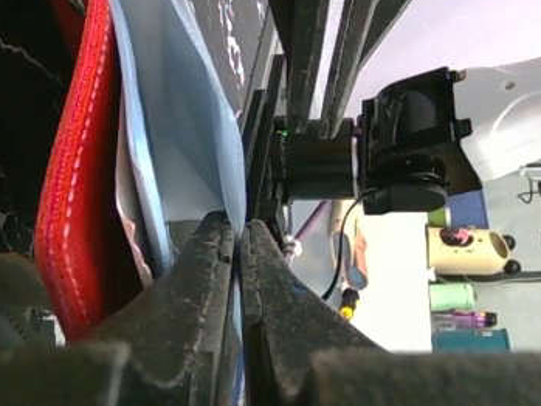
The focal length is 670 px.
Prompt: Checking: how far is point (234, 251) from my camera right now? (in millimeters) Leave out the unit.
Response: 120

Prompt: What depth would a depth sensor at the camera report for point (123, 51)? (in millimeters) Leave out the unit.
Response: 113

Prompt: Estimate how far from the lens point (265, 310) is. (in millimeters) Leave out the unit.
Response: 91

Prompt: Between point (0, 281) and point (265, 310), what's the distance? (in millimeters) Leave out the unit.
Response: 93

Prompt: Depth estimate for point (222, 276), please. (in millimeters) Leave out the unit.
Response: 106

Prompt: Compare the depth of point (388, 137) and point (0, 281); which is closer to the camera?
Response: point (0, 281)

